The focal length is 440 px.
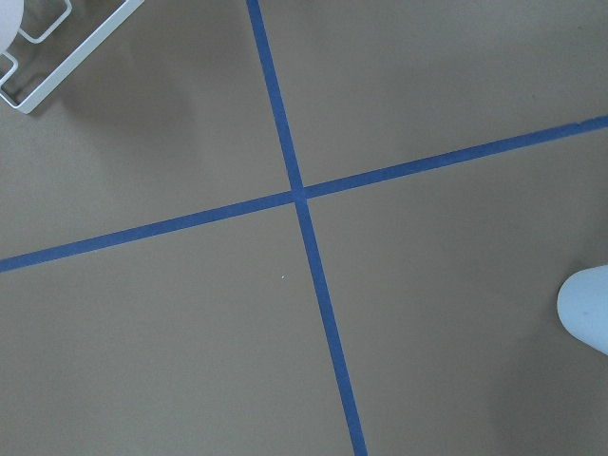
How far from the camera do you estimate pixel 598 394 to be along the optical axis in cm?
34.7

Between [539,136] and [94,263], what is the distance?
377 mm

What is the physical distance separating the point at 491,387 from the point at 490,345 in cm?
3.3

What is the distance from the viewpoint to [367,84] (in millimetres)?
365

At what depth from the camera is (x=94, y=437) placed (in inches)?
13.92

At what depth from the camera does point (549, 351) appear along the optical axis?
349 millimetres

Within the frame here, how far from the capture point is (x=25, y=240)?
36.4 cm

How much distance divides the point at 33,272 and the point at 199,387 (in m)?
0.166

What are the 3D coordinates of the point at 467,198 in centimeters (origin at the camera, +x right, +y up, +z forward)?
(13.2, 2.6, 35.8)

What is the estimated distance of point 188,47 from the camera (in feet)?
1.217

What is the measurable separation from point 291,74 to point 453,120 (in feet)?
0.455

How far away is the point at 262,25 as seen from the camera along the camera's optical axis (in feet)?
1.215

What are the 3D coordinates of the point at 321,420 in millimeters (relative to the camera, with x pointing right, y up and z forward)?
(13, -150, 350)

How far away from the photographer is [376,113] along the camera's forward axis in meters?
0.363

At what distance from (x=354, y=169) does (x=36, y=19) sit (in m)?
0.298

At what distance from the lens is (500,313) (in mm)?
352

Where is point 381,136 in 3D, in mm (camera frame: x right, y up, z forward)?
(63, 77, 362)

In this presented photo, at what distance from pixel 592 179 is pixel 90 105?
0.417 m
